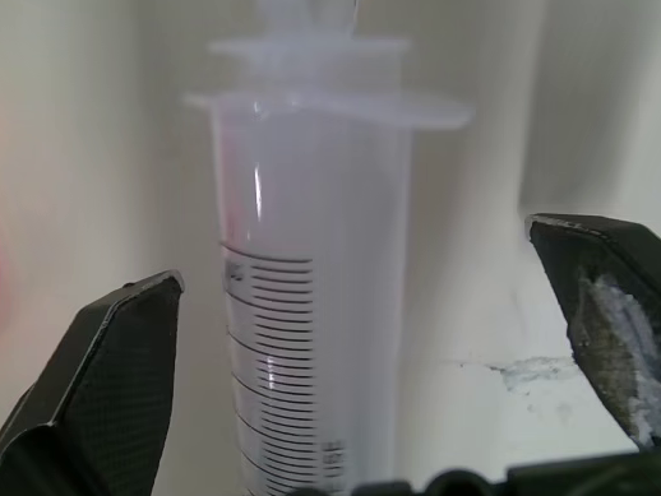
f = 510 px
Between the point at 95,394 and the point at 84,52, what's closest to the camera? the point at 95,394
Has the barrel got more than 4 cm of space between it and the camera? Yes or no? yes
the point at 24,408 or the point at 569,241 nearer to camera the point at 24,408
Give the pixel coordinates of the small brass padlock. not found
